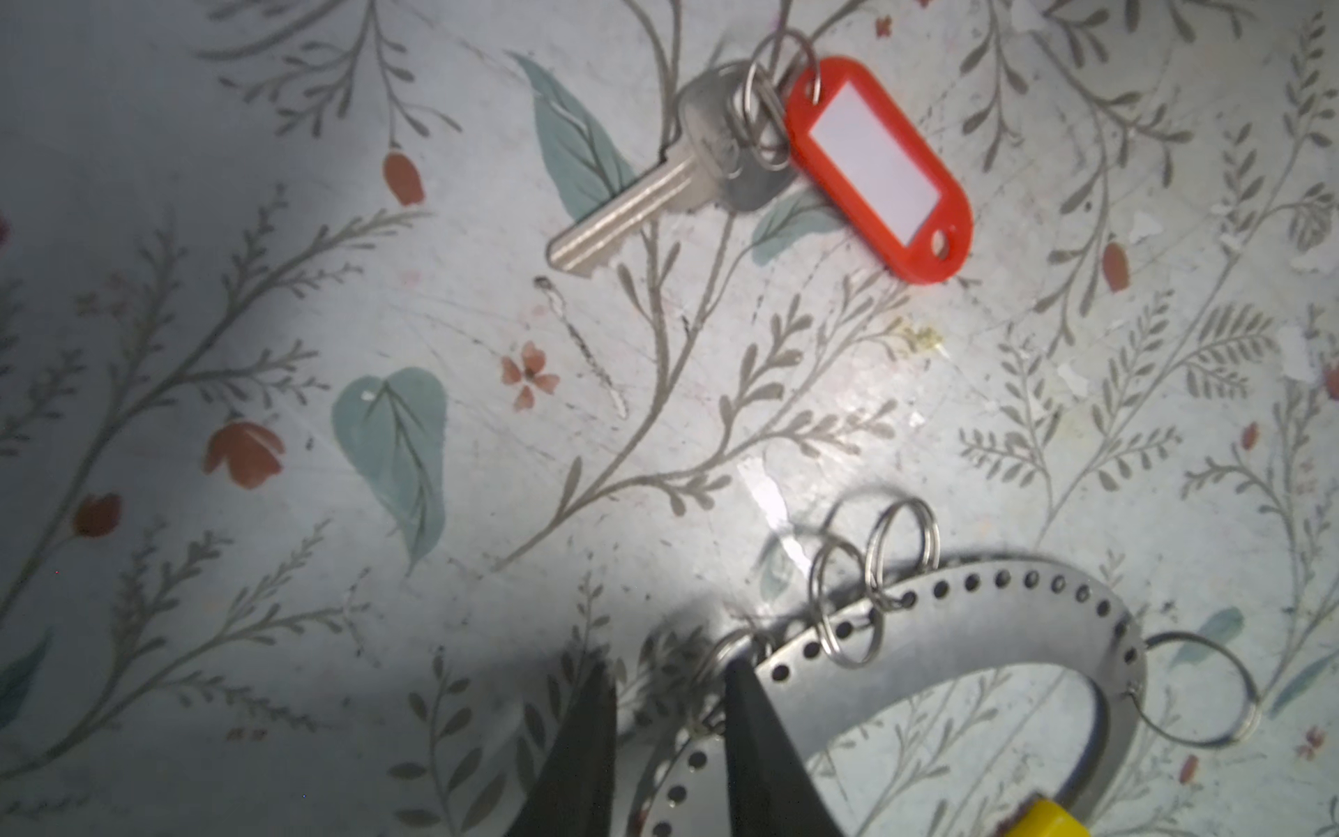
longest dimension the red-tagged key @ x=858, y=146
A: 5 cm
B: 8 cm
A: 5 cm
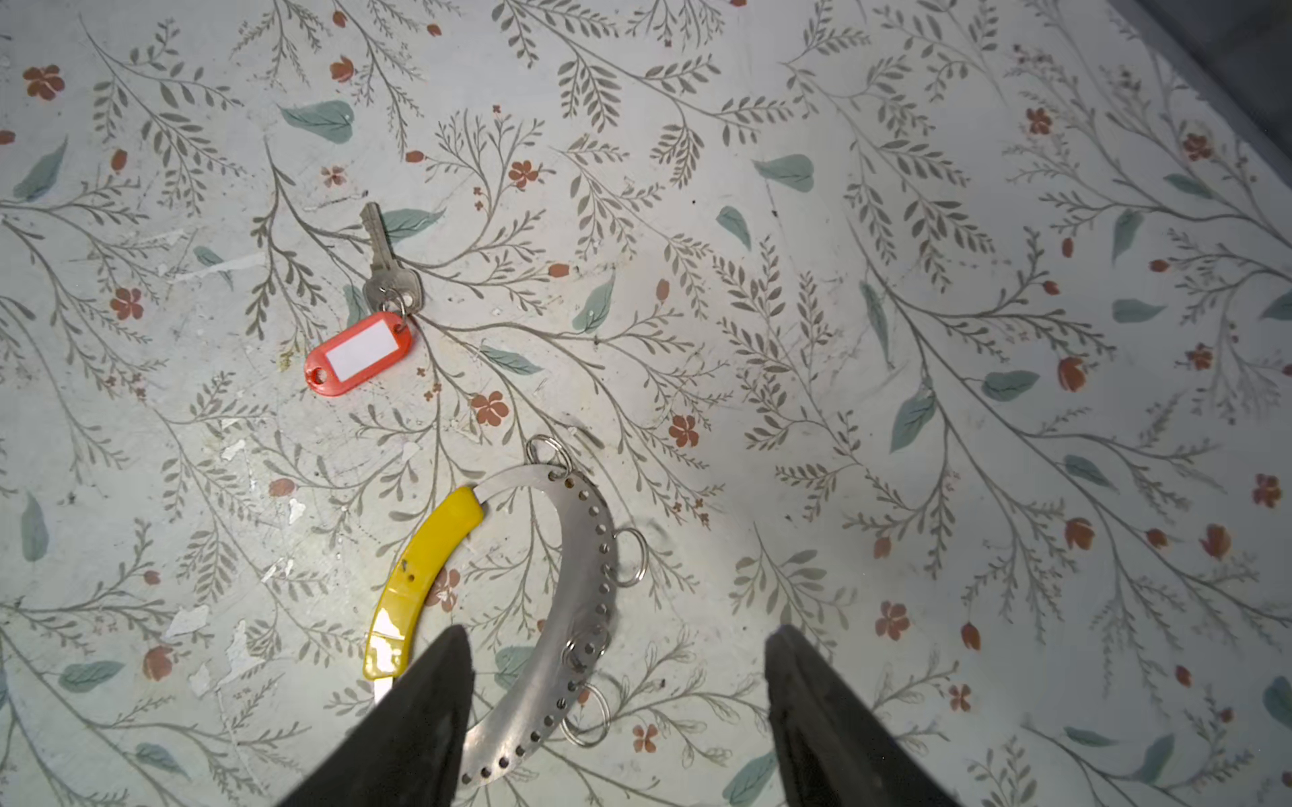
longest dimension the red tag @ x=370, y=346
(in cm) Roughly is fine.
5 cm
